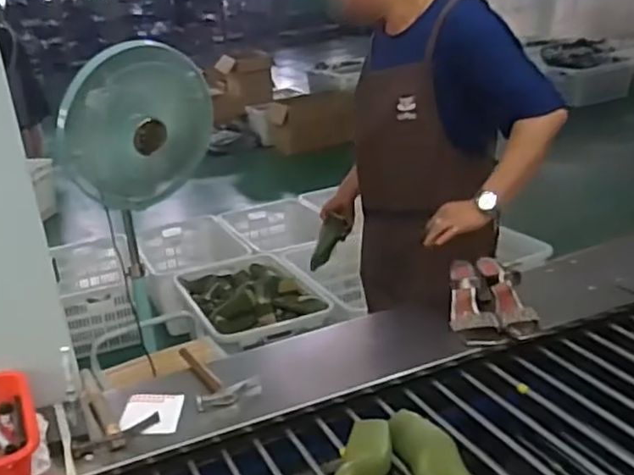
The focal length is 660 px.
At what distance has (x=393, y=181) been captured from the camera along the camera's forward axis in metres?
1.846

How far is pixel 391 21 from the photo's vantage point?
1.910 m

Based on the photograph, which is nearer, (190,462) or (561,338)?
(190,462)

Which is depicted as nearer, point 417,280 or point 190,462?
point 190,462

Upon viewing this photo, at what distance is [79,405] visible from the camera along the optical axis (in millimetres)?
1262

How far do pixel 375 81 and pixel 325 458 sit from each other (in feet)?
3.292

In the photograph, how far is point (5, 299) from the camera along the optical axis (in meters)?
1.212

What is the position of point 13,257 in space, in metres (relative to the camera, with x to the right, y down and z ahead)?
(-0.586, 0.038, 1.205)

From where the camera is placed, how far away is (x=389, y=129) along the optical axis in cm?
179.7

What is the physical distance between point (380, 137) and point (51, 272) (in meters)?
0.959

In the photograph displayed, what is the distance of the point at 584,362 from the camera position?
152.7 centimetres

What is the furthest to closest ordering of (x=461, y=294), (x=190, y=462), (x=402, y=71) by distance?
(x=402, y=71)
(x=461, y=294)
(x=190, y=462)

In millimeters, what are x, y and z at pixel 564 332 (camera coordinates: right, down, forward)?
(544, 221, 1592)

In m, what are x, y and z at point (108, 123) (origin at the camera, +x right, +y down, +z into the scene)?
(-0.659, -0.358, 2.049)

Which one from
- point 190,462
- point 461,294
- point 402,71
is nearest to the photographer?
point 190,462

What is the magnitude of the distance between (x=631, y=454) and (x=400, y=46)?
1.083 m

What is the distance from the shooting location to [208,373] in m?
1.342

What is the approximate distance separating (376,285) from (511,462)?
2.800 feet

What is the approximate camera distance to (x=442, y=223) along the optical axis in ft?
5.333

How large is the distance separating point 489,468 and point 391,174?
892mm

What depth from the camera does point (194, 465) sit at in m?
1.155

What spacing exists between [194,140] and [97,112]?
1.211ft

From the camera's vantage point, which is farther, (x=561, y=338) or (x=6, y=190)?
(x=561, y=338)
